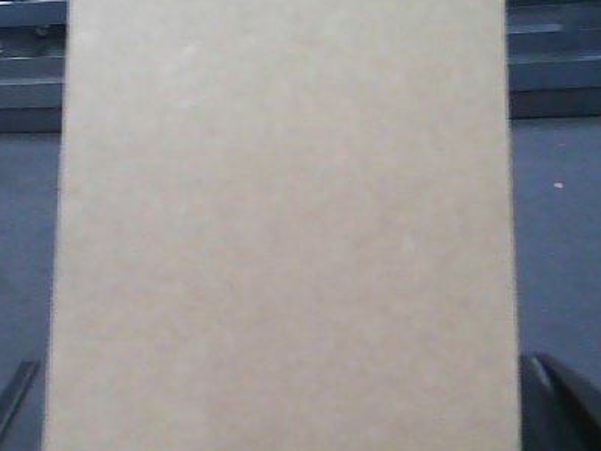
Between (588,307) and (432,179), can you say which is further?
(588,307)

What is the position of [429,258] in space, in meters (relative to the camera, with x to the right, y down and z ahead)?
(0.015, 0.004, 0.087)

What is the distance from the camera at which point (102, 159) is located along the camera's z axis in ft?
0.29

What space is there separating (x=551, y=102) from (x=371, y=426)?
3.118ft

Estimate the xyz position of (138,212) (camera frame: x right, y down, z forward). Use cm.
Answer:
(-1.9, -0.2, 8.7)

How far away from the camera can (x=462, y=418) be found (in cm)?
8.5

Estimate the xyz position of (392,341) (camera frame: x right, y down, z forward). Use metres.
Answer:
(0.010, 0.013, 0.086)

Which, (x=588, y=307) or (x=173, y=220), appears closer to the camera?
(x=173, y=220)

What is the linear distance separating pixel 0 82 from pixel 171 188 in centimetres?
119.5

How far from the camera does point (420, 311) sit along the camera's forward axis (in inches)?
3.39

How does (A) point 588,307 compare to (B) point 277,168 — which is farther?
(A) point 588,307

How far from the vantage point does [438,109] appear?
0.291 feet

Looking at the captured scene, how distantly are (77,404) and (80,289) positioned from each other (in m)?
0.01

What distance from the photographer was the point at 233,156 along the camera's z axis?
0.09 metres

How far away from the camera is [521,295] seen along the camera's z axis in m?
0.66

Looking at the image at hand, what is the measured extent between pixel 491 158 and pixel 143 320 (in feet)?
0.15

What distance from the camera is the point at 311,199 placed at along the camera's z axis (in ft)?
0.29

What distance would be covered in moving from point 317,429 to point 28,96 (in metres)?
1.12

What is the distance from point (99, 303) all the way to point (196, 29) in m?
0.04

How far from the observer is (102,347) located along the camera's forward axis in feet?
0.28

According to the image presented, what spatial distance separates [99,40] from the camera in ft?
0.29
